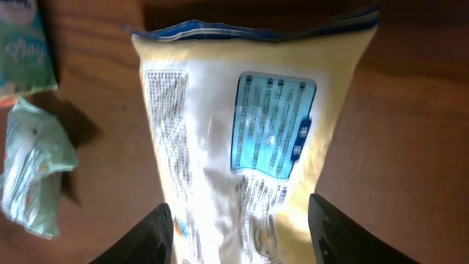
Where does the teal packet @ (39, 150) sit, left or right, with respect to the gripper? Left for the teal packet @ (39, 150).
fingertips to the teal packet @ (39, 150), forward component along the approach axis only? Still 8.2 centimeters.
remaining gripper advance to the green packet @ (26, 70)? Something like 9.4 centimeters.
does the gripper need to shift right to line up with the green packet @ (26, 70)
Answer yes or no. No
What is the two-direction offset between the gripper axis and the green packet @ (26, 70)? Shift 14.4 centimeters left and 4.1 centimeters up.
